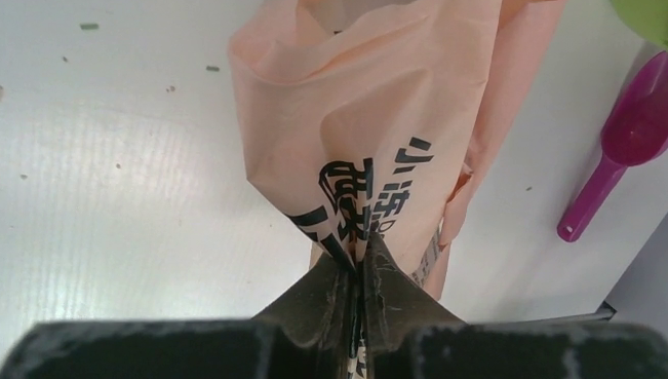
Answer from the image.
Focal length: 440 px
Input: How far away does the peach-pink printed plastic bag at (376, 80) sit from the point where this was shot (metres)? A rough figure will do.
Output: approximately 0.11 m
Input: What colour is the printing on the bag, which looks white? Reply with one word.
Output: Black
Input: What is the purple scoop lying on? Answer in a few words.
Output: The white surface
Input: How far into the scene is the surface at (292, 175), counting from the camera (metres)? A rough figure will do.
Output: approximately 0.11 m
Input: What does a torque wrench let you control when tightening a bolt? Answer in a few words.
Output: How much torque is applied
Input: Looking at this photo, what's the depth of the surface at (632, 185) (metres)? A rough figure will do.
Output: approximately 0.53 m
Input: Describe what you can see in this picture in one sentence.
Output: Your dark gripper is at a crumpled peach-pink bag with dark printing, above a white surface scattered with small dark bits, with a purple scoop and part of a green object on the right.
